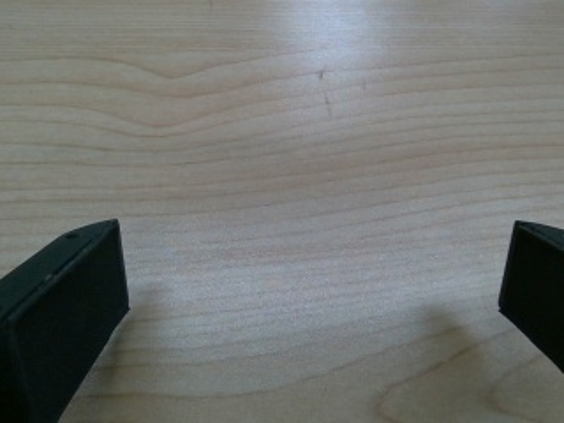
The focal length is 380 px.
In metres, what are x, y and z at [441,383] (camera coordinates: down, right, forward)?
(0.044, 0.041, 0.098)

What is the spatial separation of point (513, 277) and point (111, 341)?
0.098 metres

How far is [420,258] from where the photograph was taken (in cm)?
11.5

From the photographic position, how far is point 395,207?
123mm

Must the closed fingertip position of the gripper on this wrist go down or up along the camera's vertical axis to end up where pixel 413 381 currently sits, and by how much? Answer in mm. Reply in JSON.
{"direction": "down", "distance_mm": 36}

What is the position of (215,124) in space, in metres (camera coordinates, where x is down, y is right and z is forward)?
(-0.031, -0.024, 0.136)

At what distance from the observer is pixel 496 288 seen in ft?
0.365

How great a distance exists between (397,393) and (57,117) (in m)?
0.139

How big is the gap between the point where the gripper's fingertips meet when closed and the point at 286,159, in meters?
0.031

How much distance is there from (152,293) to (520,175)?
12.6 centimetres

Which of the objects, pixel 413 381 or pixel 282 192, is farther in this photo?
pixel 282 192

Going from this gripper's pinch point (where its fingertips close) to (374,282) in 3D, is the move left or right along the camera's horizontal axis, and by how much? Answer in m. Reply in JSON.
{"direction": "right", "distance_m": 0.018}

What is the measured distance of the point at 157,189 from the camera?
12.1cm

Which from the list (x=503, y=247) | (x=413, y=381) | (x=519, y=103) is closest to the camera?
(x=413, y=381)

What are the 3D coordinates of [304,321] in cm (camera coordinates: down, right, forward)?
(3.0, 0.6, 10.4)

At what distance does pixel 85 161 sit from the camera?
125 mm

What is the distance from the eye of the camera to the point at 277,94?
0.144m

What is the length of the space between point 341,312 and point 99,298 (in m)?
0.061

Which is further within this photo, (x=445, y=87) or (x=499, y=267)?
(x=445, y=87)

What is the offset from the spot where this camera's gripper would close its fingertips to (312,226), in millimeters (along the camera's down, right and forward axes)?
(-3, 1, 5)

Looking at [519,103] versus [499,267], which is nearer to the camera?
[499,267]

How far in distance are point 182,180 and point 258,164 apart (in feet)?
0.083

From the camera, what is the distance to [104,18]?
0.529 ft

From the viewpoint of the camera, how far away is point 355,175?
0.128 metres

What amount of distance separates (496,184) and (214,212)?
0.311 feet

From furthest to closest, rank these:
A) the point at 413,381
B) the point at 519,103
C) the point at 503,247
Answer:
1. the point at 519,103
2. the point at 503,247
3. the point at 413,381

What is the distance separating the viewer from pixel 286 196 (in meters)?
0.123
